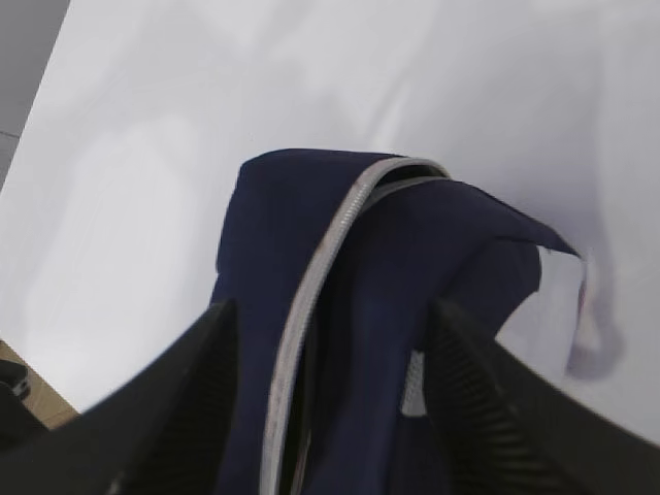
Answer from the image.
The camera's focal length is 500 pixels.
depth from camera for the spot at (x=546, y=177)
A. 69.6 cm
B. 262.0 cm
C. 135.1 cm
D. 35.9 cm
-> D.
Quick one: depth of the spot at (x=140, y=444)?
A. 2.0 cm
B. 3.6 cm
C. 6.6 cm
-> C.
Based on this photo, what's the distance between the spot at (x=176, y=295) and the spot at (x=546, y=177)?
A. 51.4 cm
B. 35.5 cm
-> B.
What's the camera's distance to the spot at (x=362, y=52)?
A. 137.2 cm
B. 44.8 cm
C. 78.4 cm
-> B.
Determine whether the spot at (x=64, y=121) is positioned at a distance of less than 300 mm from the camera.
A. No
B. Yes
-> A.
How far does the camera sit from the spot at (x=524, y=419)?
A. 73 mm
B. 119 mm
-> A.
